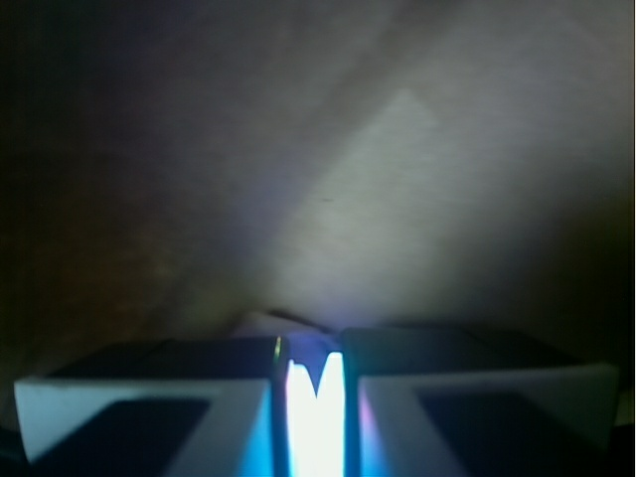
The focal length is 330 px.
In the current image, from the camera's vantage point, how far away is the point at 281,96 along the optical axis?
0.206ft

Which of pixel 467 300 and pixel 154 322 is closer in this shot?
pixel 467 300

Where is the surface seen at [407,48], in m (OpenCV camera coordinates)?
(0.020, -0.038, 0.061)

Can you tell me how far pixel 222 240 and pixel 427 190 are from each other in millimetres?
46

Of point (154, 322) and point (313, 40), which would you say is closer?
point (313, 40)

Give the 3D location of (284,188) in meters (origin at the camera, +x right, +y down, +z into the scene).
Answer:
(-0.004, -0.012, 0.072)

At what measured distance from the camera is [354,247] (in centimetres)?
7.0

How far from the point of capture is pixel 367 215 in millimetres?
68

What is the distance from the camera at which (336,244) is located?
0.234 feet

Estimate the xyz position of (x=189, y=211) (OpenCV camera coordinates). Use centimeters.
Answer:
(-2.5, -0.7, 7.2)

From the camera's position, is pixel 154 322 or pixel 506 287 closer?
pixel 506 287

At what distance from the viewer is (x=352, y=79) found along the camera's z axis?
6.3cm

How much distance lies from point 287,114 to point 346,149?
14mm

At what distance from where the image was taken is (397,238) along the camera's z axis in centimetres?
6.6

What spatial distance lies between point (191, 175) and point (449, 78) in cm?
5.5

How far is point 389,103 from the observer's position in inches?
2.56

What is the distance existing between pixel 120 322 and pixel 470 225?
83 mm

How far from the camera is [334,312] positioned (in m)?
0.07

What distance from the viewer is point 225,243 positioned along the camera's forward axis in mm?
77

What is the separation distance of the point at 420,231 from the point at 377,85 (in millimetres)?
30
